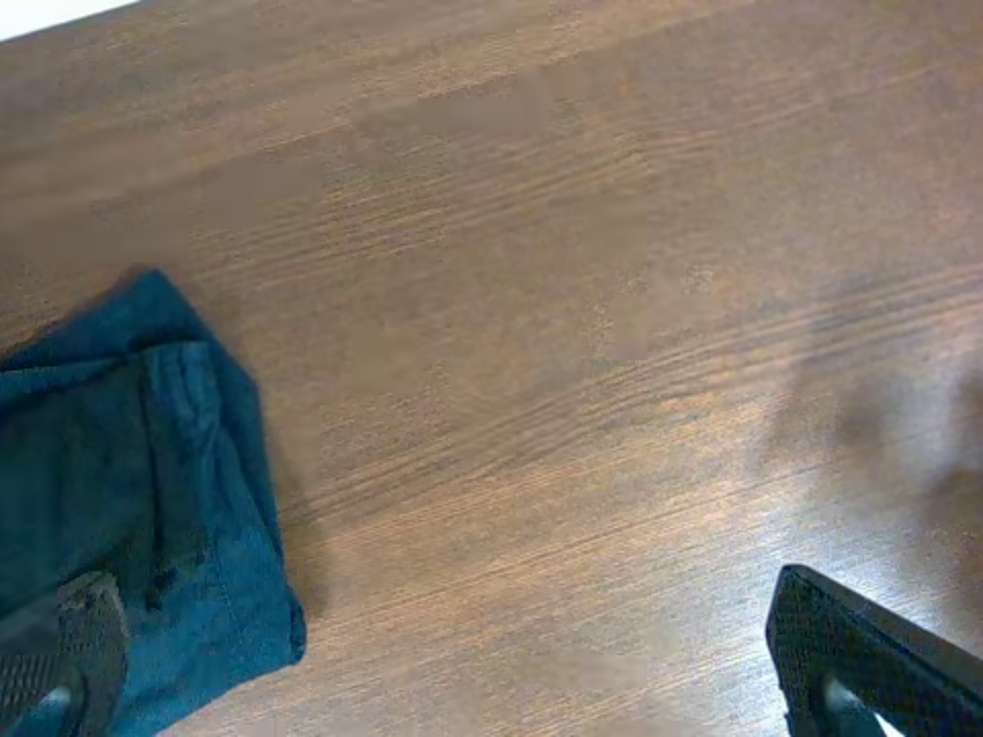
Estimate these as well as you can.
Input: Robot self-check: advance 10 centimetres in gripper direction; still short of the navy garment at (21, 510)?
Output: Yes.
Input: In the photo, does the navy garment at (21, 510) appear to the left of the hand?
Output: Yes.
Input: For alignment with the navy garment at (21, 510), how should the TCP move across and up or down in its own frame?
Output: Left by 25.1 centimetres, down by 17.0 centimetres.
